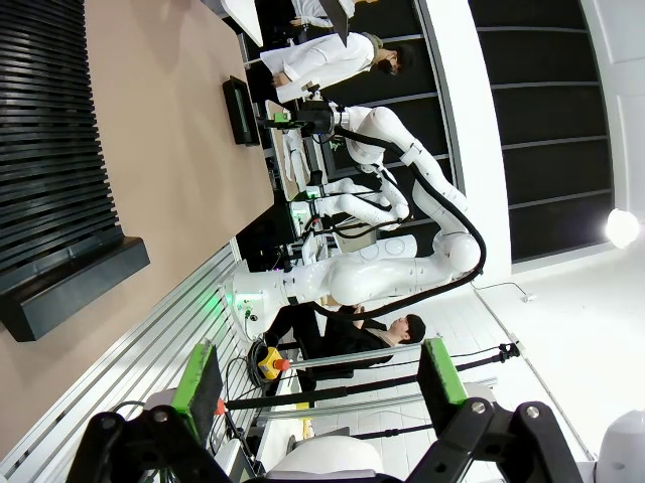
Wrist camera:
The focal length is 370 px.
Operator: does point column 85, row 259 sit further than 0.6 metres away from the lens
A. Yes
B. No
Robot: B
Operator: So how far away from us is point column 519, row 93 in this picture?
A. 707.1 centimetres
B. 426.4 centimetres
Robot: B
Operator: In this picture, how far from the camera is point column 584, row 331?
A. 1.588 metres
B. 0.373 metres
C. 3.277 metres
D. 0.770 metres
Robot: C
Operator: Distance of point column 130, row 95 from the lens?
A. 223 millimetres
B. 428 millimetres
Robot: B
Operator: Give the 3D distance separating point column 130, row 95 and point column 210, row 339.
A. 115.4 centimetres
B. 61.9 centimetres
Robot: B
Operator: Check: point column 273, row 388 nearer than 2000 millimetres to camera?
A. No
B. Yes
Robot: B
